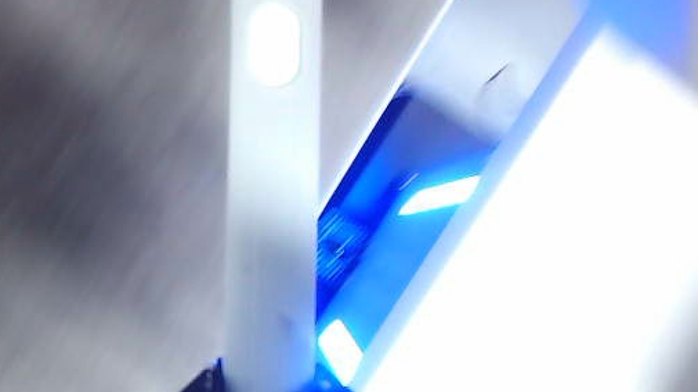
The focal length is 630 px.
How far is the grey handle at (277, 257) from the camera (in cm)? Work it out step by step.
Physical size: about 1.6 cm
Edge pixels: (227, 256), (314, 259)
Size in the image = sqrt((314 - 227)^2 + (259 - 256)^2) = 87 px
Depth = focal length * physical size / size in the image = 630 * 1.6 / 87 = 11.6 cm
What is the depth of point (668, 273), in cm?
25.7
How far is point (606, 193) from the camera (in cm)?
25.0
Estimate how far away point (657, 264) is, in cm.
25.6
